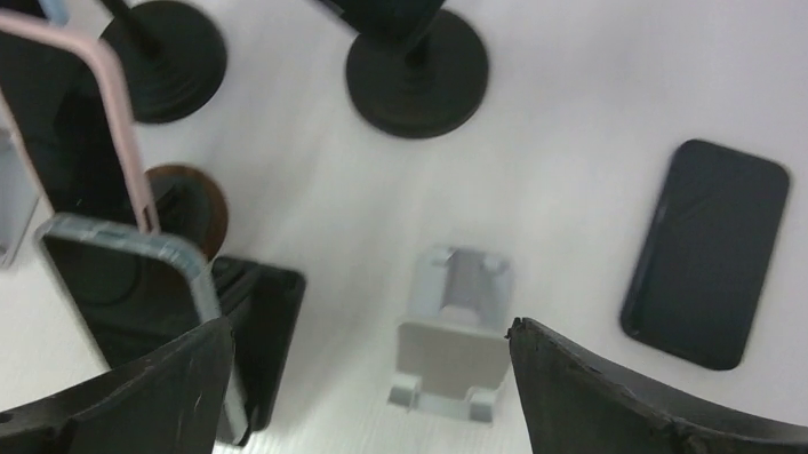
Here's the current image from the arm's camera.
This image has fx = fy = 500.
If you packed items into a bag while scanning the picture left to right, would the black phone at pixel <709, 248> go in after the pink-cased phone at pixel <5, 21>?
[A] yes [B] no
[A]
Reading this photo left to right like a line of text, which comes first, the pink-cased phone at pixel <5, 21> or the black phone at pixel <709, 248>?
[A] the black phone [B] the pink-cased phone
[B]
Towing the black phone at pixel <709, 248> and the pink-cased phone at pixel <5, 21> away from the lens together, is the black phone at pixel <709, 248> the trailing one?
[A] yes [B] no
[B]
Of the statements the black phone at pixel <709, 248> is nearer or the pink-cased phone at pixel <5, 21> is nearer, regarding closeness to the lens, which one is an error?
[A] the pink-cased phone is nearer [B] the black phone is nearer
[B]
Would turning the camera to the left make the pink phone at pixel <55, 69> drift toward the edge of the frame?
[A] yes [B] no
[B]
